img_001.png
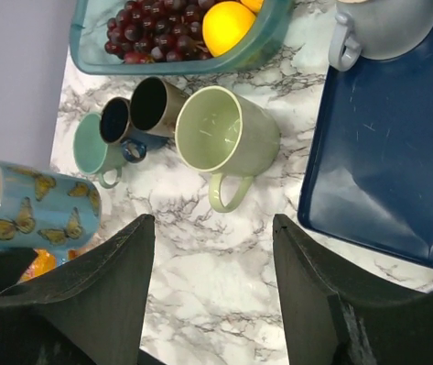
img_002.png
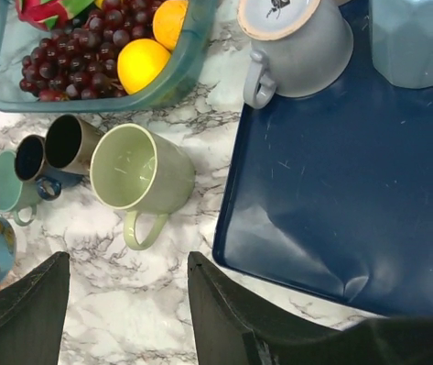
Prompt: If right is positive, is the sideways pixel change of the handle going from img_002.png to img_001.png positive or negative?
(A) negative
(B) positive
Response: B

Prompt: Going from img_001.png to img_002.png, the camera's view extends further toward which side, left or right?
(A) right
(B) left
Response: A

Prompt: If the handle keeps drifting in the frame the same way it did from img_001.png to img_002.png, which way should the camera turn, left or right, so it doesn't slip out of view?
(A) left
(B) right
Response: A

